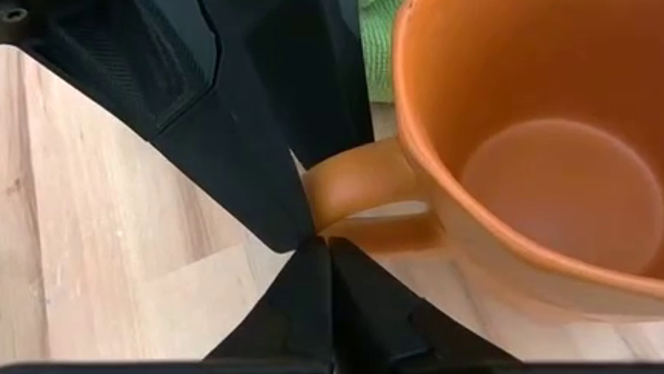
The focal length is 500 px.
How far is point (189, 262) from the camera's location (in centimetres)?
20.0

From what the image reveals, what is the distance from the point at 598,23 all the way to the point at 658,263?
0.066 m

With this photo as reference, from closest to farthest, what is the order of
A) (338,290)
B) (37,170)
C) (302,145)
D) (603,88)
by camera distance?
(338,290), (302,145), (603,88), (37,170)

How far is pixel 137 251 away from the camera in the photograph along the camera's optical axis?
0.207m

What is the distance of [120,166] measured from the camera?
225 millimetres

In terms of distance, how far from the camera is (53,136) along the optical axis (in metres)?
0.242

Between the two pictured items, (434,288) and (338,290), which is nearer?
(338,290)

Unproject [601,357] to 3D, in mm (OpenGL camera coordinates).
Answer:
(81, -51, -159)

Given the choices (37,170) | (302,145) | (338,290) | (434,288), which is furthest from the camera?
(37,170)

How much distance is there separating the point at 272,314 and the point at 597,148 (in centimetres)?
13.0

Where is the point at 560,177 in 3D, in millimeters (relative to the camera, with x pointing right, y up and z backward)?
(70, 3, -161)

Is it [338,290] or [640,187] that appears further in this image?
[640,187]

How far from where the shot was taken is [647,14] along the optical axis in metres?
0.124

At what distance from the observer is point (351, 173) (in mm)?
104

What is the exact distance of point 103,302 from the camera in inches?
7.95

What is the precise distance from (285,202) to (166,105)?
1.21 inches

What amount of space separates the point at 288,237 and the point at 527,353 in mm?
101

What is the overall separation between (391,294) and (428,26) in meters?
0.054

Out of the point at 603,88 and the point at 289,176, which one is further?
the point at 603,88

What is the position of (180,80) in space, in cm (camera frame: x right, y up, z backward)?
(-2.9, 2.0, -9.3)

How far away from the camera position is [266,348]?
61 mm

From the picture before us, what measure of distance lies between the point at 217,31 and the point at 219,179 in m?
0.030

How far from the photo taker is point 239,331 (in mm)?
66
